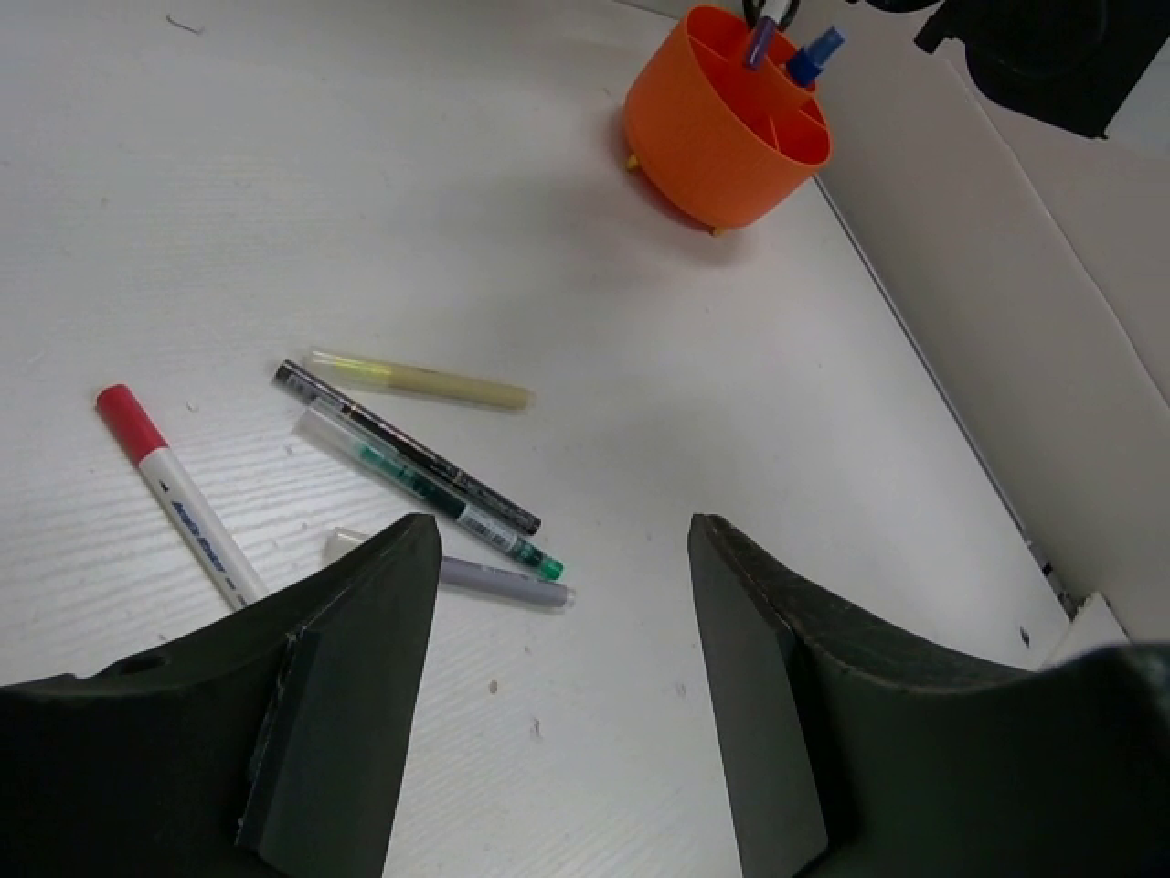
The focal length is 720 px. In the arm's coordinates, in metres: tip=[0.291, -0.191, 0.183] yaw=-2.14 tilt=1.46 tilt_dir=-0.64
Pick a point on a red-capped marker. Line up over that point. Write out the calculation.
Red-capped marker: pixel (189, 511)
Going straight down, the gripper lands at: (330, 691)
Error right in the picture ≈ -0.066 m
Error up in the picture ≈ 0.057 m
Picture right, in the arm's axes = (cos(yaw), sin(yaw)) = (cos(-2.14), sin(-2.14)) = (-0.539, -0.842)
Picture up, in the arm's axes = (-sin(yaw), cos(yaw)) = (0.842, -0.539)
Move = error right × picture right + error up × picture up = -0.066 × (-0.539, -0.842) + 0.057 × (0.842, -0.539) = (0.084, 0.025) m
New position = tip + move = (0.291, -0.191) + (0.084, 0.025) = (0.375, -0.166) m
Distance to move = √(0.084² + 0.025²) = 0.088 m
Already lined up (within 0.02 m)? 0.088 ≥ 0.02, so no
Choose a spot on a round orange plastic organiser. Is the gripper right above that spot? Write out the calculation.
Round orange plastic organiser: pixel (724, 136)
Going straight down, the gripper lands at: (330, 691)
Error right in the picture ≈ 0.171 m
Error up in the picture ≈ 0.371 m
Picture right, in the arm's axes = (cos(yaw), sin(yaw)) = (cos(-2.14), sin(-2.14)) = (-0.539, -0.842)
Picture up, in the arm's axes = (-sin(yaw), cos(yaw)) = (0.842, -0.539)
Move = error right × picture right + error up × picture up = 0.171 × (-0.539, -0.842) + 0.371 × (0.842, -0.539) = (0.220, -0.344) m
New position = tip + move = (0.291, -0.191) + (0.220, -0.344) = (0.511, -0.535) m
Distance to move = √(0.220² + (-0.344)²) = 0.408 m
Lined up (within 0.02 m)? 0.408 ≥ 0.02, so no
